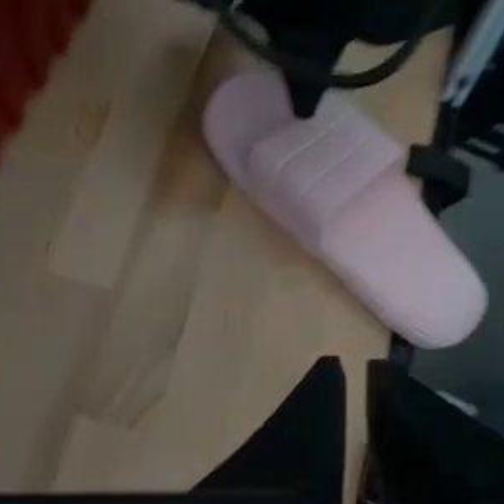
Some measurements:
Figure out the length of the pale pink slide.
(A) 120.6 cm
(B) 26.7 cm
(C) 44.2 cm
(D) 73.0 cm
B
what is distance of the pale pink slide to the camera
(A) 84.9 cm
(B) 39.3 cm
B
